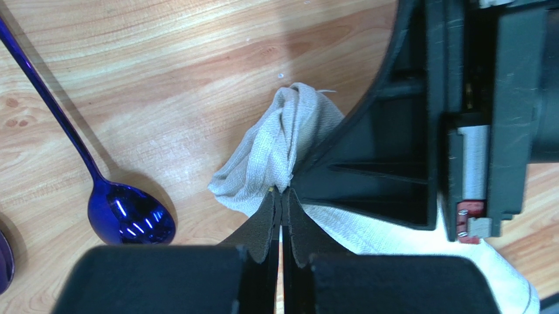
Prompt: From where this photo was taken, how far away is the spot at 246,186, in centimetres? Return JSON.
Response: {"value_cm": 15.7}

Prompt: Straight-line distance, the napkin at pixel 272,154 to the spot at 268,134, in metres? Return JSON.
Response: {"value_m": 0.010}

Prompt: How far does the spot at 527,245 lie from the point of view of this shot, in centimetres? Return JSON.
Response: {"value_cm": 23.4}

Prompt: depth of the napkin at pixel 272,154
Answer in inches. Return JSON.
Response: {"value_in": 5.9}

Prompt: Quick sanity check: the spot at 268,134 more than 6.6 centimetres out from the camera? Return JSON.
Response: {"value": true}

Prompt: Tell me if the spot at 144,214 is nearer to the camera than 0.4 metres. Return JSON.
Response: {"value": true}

